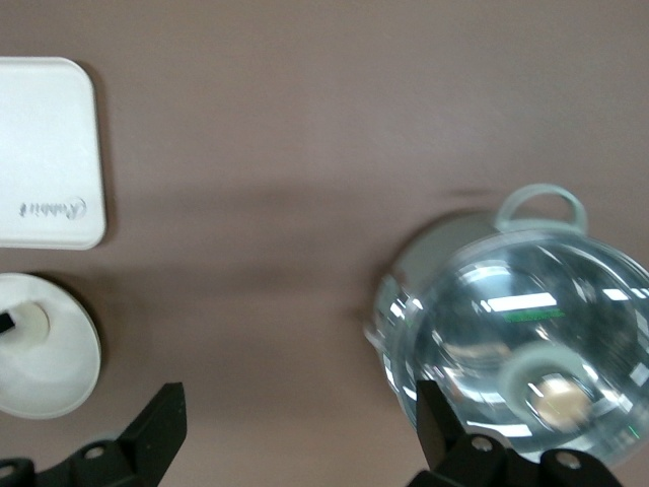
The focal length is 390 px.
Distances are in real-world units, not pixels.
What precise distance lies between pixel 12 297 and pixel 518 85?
664 mm

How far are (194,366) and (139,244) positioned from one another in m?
0.17

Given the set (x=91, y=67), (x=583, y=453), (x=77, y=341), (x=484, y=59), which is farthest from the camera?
(x=77, y=341)

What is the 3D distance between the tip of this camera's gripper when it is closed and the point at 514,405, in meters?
0.23

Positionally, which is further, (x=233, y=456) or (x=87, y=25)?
(x=233, y=456)

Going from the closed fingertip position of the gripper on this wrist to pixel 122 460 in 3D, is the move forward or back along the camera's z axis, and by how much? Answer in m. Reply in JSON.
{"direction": "back", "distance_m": 0.062}

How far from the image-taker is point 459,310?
429 mm

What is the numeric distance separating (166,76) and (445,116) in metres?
0.32

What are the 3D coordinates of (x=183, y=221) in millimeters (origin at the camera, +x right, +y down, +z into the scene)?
(-175, -28, 476)

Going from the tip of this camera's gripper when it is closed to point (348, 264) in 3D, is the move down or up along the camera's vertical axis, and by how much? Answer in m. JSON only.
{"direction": "up", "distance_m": 0.037}

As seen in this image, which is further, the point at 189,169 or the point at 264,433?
the point at 264,433

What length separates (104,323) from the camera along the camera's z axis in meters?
0.51

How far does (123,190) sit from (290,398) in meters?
0.34

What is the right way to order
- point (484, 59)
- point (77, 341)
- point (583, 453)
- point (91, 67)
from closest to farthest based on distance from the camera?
point (583, 453), point (484, 59), point (91, 67), point (77, 341)

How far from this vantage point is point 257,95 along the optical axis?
0.44 metres

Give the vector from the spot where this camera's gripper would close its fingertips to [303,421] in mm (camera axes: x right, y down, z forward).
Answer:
(-20, 175, 356)

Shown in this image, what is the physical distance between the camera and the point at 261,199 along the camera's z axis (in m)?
0.46

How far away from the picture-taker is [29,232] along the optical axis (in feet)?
1.60

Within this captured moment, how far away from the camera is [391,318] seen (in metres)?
0.37

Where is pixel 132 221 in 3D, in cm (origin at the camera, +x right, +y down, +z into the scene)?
(-23.9, -2.9, 48.0)

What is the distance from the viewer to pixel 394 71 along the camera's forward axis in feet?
1.39

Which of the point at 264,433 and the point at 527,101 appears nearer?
the point at 527,101

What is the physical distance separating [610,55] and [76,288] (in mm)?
678

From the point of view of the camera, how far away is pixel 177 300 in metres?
0.50

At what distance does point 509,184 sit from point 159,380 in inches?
19.87

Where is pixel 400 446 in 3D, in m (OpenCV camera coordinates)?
(0.097, 0.268, 0.518)

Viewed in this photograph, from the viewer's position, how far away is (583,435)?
1.247 ft
